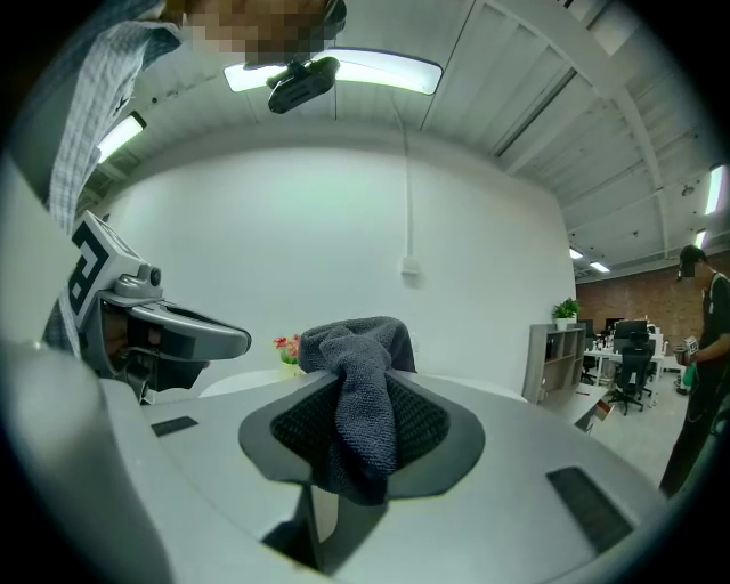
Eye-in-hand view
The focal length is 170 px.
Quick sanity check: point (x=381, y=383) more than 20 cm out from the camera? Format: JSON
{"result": false}
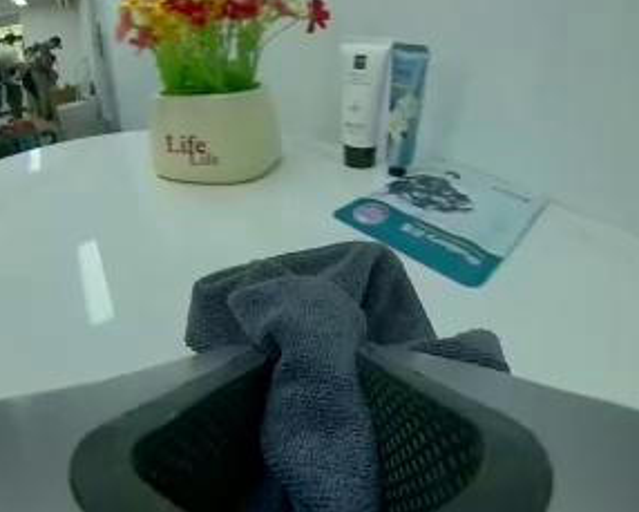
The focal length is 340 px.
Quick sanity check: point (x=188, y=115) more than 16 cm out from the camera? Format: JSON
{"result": true}
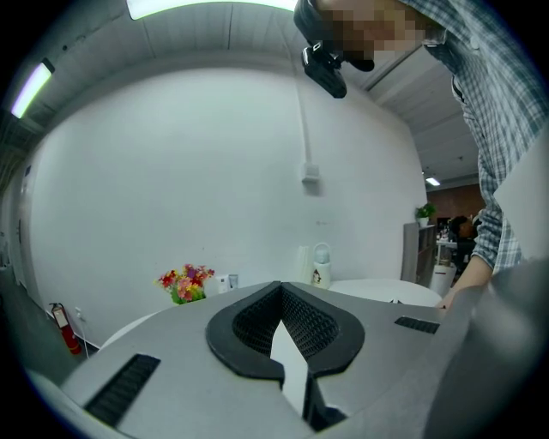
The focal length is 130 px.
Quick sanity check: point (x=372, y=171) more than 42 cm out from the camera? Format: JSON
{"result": true}
